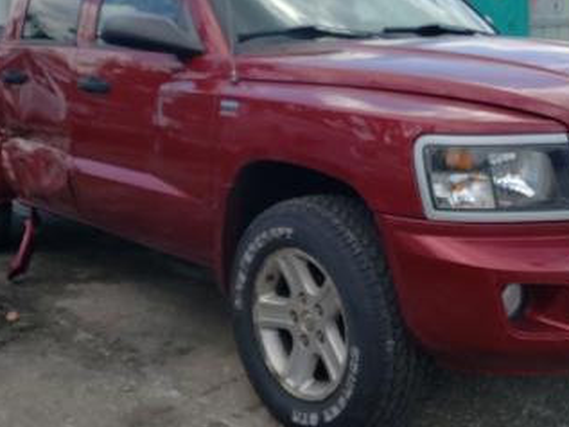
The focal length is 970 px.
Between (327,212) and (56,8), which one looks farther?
(56,8)

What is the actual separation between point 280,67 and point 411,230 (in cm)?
88

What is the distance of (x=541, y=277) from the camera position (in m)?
2.71

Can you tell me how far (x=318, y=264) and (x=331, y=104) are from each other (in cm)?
52

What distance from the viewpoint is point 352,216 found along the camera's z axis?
3.18 meters

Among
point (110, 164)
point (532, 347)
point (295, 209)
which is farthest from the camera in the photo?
point (110, 164)

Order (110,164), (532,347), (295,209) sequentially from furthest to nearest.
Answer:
(110,164) → (295,209) → (532,347)

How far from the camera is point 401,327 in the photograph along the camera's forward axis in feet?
10.0

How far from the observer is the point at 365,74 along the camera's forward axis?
314 cm

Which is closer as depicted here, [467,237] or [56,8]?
[467,237]

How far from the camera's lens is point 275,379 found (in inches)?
138

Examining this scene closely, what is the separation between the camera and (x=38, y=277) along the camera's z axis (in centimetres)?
556

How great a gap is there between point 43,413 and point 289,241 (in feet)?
3.97

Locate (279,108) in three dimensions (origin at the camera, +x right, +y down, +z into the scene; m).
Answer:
(-0.02, -0.36, 3.34)

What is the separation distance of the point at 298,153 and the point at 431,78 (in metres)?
0.53

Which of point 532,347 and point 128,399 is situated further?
point 128,399

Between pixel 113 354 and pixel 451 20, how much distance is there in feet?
6.99

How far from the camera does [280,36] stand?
382 centimetres

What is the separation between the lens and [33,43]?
4.97 meters

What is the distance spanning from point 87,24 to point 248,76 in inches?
53.6

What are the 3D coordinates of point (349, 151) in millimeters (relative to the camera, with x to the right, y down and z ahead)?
(204, -195, 3046)

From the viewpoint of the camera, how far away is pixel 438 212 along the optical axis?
112 inches

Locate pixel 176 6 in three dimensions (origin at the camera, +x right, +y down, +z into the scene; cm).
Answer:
(-44, -85, 400)
